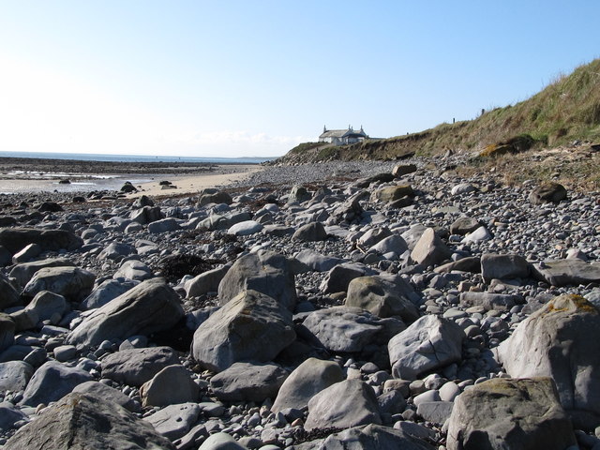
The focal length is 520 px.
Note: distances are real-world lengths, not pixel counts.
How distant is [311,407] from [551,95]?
60.5ft

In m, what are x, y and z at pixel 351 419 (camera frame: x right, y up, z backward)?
(0.32, -1.22, -3.26)

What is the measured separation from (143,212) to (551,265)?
10181mm

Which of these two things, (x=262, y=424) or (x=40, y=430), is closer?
(x=40, y=430)

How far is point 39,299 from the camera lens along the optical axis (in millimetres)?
6215

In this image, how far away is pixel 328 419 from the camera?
330 cm

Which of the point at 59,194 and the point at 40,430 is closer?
the point at 40,430

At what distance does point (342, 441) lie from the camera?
2723mm

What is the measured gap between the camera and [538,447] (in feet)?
9.28

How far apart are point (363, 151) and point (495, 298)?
43.3 meters

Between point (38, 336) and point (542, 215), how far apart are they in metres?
7.23

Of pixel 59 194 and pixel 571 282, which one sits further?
pixel 59 194

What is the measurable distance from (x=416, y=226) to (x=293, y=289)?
3.32m

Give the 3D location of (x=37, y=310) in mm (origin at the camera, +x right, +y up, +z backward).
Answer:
(-3075, -1003, -6090)

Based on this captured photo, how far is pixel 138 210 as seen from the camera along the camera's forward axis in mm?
13992

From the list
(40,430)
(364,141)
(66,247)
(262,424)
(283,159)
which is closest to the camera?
(40,430)

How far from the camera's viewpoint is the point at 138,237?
11461 mm

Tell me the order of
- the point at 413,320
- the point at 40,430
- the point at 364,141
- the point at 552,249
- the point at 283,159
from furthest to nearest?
the point at 283,159 → the point at 364,141 → the point at 552,249 → the point at 413,320 → the point at 40,430

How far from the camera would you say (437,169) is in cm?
1539

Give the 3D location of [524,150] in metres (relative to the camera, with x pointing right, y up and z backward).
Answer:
(6.11, 2.03, -14.17)

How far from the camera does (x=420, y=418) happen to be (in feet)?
11.4

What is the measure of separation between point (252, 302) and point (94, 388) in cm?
151

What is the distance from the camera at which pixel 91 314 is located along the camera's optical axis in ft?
18.8
